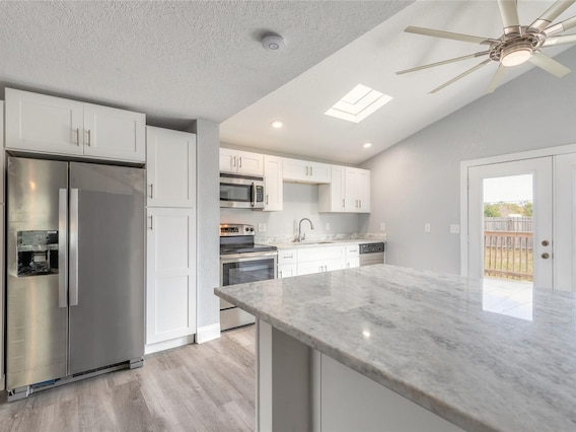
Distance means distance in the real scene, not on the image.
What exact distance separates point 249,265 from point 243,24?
2373mm

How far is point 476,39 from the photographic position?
1840 mm

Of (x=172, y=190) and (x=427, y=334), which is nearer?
(x=427, y=334)

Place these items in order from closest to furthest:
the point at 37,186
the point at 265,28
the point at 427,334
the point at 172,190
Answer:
the point at 427,334 → the point at 265,28 → the point at 37,186 → the point at 172,190

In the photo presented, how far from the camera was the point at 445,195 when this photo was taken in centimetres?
399

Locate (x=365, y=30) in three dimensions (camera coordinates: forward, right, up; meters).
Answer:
(1.64, 0.44, 1.04)

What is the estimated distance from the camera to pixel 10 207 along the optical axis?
2.09 metres

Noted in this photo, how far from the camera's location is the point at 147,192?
8.89 feet

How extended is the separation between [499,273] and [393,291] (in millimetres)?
3182

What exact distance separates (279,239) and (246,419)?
8.60ft

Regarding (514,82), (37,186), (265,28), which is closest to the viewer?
(265,28)

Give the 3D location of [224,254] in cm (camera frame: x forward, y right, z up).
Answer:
(323, -68, -42)

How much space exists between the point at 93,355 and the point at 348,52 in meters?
3.26

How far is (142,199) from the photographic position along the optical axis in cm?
253

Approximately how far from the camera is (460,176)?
12.6 ft

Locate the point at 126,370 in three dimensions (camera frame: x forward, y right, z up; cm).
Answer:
(249, -133, -128)

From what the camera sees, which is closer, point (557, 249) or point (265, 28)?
point (265, 28)

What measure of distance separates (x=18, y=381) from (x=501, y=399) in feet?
9.39

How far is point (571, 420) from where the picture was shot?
433 millimetres

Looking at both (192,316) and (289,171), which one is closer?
(192,316)

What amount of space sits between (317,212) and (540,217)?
2.82 meters

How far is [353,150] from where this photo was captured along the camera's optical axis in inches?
183

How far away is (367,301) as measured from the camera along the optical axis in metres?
1.08
